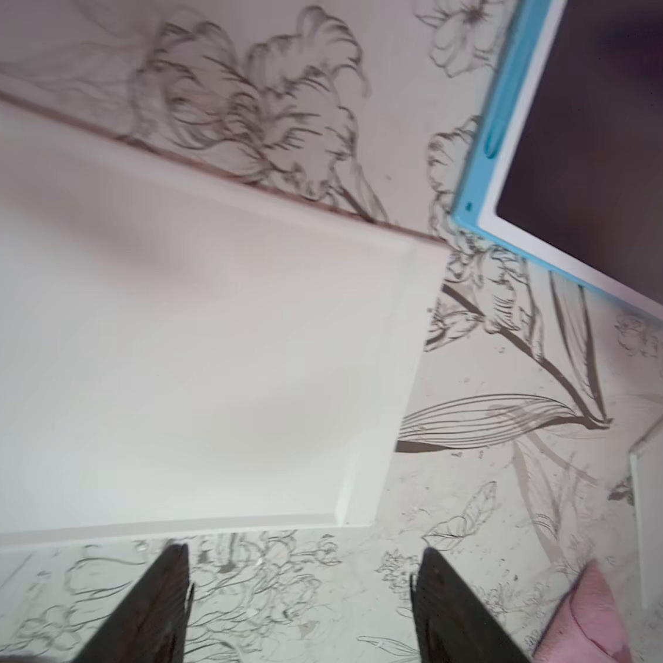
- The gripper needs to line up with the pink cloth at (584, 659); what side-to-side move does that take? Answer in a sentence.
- The side-to-side move that centers the gripper on the pink cloth is 0.257 m to the right.
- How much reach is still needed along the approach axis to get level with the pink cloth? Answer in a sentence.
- In the gripper's forward direction, the gap from the tips to the pink cloth measures 0.139 m.
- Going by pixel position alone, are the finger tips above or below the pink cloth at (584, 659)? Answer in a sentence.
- The finger tips appear above the pink cloth at (584, 659) in the 2D image.
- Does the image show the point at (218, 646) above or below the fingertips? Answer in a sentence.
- The point at (218, 646) appears below the fingertips in the image.
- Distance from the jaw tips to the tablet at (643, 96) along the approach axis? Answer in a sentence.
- The tablet at (643, 96) lies ahead of the gripper tips, along the gripper axis, by 0.204 m.
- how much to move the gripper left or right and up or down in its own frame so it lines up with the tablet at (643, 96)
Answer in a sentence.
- To line the gripper up with the tablet at (643, 96) in its own frame, it should move 0.198 m to the right and 0.105 m up.
